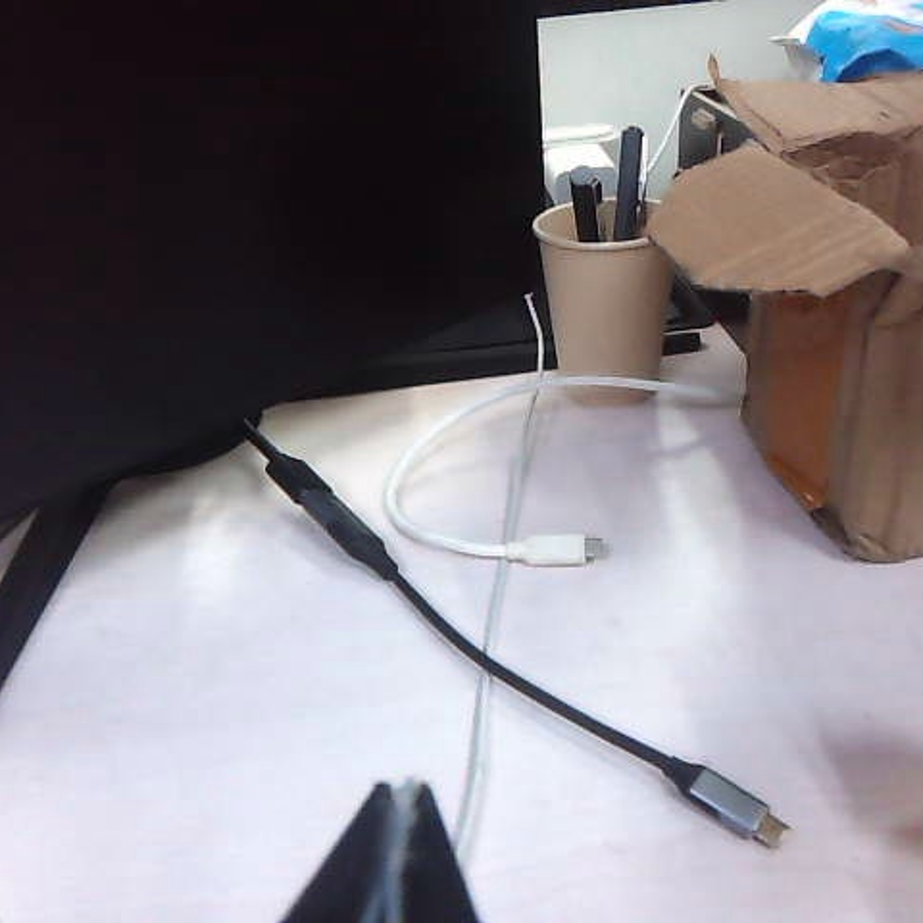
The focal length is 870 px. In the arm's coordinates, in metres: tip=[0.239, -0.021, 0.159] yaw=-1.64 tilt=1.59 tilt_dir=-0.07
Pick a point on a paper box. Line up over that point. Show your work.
Paper box: pixel (918, 404)
Where the gripper would land: below the image
Gap right in the image ≈ 0.151 m
Gap up in the image ≈ 0.212 m
Image right, in the arm's axes = (cos(yaw), sin(yaw)) = (cos(-1.64), sin(-1.64)) = (-0.069, -0.998)
Image up, in the arm's axes = (-sin(yaw), cos(yaw)) = (0.998, -0.069)
Move = gap right · image right + gap up · image up = 0.151 · (-0.069, -0.998) + 0.212 · (0.998, -0.069) = (0.201, -0.165) m
New position = tip + move = (0.239, -0.021) + (0.201, -0.165) = (0.440, -0.186) m
Distance to move = √(0.201² + (-0.165)²) = 0.260 m
Lined up to begin with (within 0.02 m)? 0.260 ≥ 0.02, so no
